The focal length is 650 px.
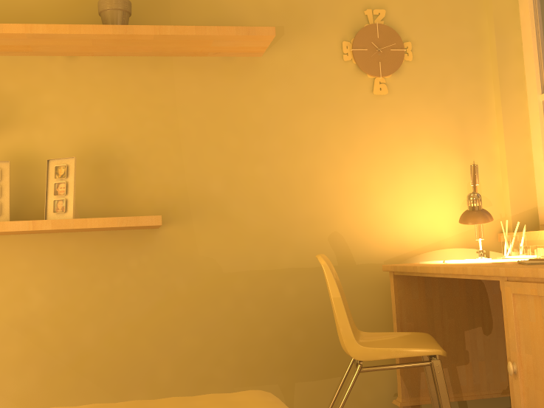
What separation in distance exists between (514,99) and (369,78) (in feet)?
2.46

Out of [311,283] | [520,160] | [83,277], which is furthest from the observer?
[520,160]

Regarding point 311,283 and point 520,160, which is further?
point 520,160

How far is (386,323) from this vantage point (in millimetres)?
3140

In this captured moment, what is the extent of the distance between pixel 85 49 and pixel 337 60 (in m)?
1.20

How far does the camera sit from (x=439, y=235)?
10.6 feet

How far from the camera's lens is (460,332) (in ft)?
9.97

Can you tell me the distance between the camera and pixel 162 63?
3.01 m

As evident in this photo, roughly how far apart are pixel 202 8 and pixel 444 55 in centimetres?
124

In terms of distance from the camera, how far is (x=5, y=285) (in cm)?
278

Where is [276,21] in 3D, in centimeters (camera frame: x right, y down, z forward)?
(2, -88, 315)

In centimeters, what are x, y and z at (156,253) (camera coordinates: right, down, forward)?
(-52, 22, 293)

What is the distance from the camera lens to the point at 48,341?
2800 millimetres

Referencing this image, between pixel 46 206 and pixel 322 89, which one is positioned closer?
pixel 46 206

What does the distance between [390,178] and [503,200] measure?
597mm

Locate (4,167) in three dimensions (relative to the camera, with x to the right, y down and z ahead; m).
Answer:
(-1.12, -0.15, 2.68)

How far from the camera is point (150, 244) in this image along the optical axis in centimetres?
293

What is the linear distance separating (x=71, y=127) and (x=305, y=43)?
1181 millimetres

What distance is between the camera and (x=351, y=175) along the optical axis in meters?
3.17

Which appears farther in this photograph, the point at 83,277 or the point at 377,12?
the point at 377,12

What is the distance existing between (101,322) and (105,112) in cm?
94

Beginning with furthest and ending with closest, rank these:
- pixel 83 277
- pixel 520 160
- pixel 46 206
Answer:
pixel 520 160 > pixel 83 277 > pixel 46 206

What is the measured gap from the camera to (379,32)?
3239 mm
